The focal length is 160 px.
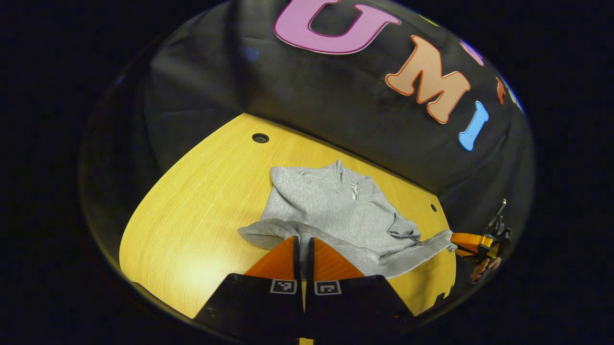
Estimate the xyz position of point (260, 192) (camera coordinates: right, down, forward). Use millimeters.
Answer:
(-96, 41, 309)

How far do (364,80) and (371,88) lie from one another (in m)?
0.034

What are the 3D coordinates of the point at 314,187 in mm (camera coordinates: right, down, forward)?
(18, 29, 328)

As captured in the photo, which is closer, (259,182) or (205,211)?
(205,211)

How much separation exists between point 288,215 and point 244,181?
5.06 inches

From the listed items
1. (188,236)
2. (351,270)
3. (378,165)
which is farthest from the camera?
(378,165)

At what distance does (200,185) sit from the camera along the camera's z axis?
263 mm

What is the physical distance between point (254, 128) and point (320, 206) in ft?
1.167

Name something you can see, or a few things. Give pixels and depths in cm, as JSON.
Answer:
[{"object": "table", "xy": [192, 215], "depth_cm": 21.5}, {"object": "grey garment", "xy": [336, 211], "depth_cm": 30.0}]

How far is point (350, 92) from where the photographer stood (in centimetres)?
33.6

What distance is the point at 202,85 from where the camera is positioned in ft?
1.002

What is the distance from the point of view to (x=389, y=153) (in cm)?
48.9

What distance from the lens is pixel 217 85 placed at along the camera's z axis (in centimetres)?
32.7

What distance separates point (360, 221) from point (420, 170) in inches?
15.98

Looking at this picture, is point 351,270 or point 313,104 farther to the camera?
point 313,104

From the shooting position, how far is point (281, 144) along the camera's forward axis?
0.446 meters

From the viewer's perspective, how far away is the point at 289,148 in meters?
0.447

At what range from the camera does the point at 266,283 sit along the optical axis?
0.200 feet
